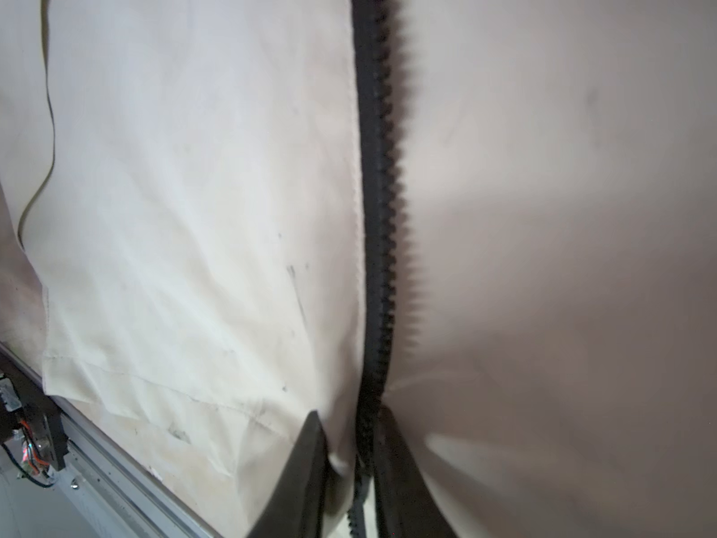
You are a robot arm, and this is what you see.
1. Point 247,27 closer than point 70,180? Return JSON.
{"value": true}
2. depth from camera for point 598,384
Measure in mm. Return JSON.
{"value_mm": 66}
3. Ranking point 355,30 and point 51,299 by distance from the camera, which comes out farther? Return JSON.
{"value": "point 51,299"}
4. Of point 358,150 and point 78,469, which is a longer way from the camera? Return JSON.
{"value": "point 78,469"}
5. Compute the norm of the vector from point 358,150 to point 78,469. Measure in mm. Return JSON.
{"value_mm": 395}
